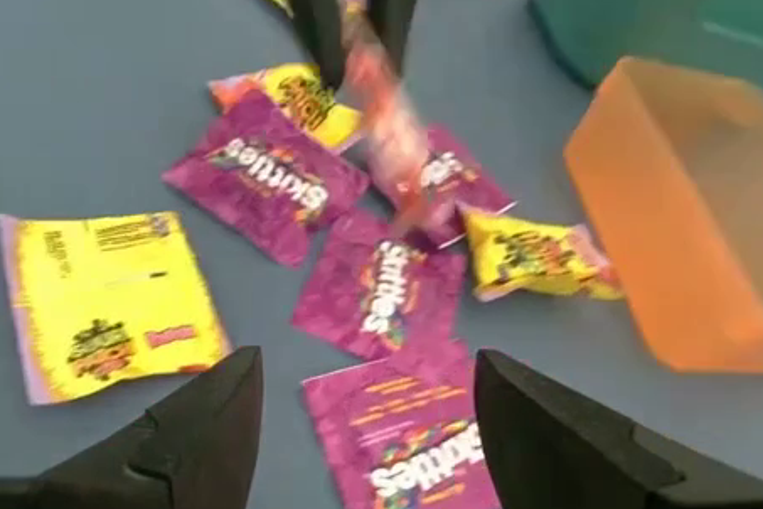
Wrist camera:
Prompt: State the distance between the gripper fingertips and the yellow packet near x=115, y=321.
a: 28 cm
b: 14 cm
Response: b

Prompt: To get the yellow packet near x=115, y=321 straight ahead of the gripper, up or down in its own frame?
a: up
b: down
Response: b

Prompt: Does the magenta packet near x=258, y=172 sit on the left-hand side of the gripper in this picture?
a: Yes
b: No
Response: a

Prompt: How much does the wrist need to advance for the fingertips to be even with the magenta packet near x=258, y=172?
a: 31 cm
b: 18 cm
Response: b

